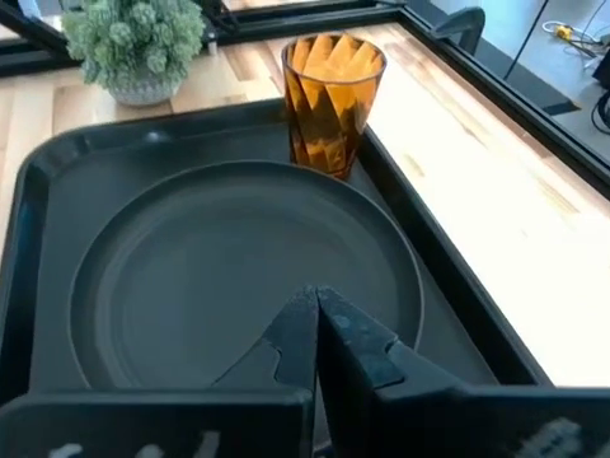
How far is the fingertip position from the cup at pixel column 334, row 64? 34.1 cm
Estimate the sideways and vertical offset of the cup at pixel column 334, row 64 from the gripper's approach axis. 4.3 cm to the right / 6.8 cm up
